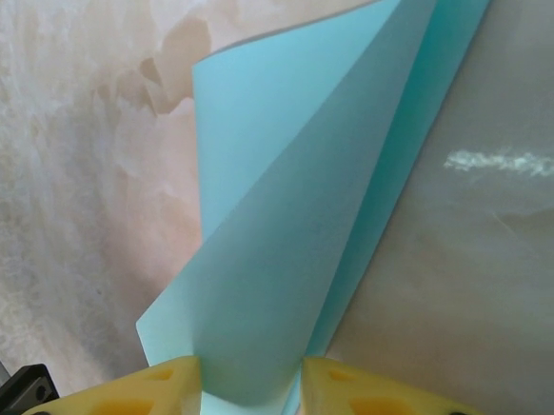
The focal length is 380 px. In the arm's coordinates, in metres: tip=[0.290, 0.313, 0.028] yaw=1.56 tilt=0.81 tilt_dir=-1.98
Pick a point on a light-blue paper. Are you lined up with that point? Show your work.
Light-blue paper: at (318, 111)
Where the gripper would land, going straight down: (266, 365)
Offset right in the picture ~ 0.012 m
Offset up in the picture ~ 0.062 m
Picture right, in the arm's axes = (cos(yaw), sin(yaw)) = (cos(1.56), sin(1.56)) = (0.011, 1.000)
Picture up, in the arm's axes = (-sin(yaw), cos(yaw)) = (-1.000, 0.011)
Move = offset right * picture right + offset up * picture up = 0.012 * (0.011, 1.000) + 0.062 * (-1.000, 0.011) = (-0.062, 0.013) m
New position = tip + move = (0.290, 0.313) + (-0.062, 0.013) = (0.228, 0.326) m
Distance to move = sqrt((-0.062)**2 + 0.013**2) = 0.063 m
Lined up (within 0.02 m)? 0.063 >= 0.02, so no
